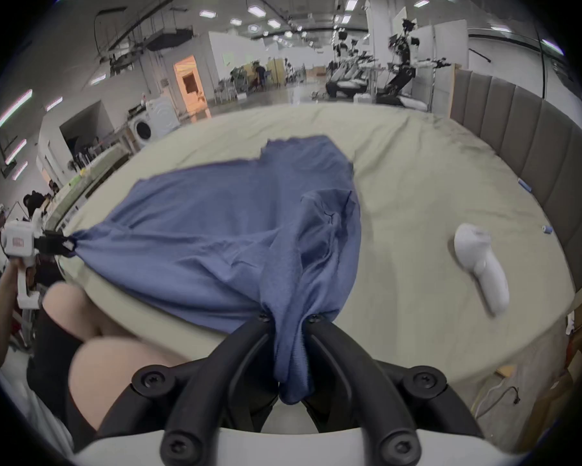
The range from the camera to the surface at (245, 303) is 15.0 centimetres.
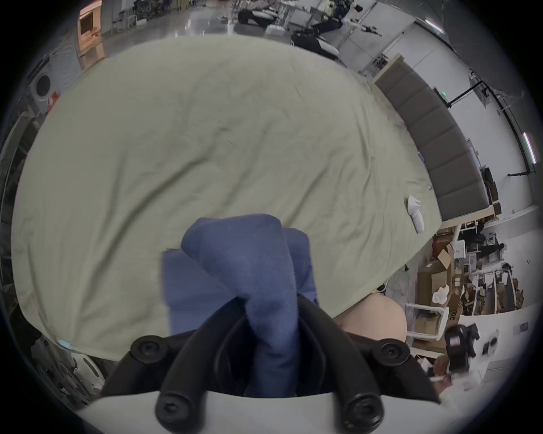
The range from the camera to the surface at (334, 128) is 37.6 centimetres.
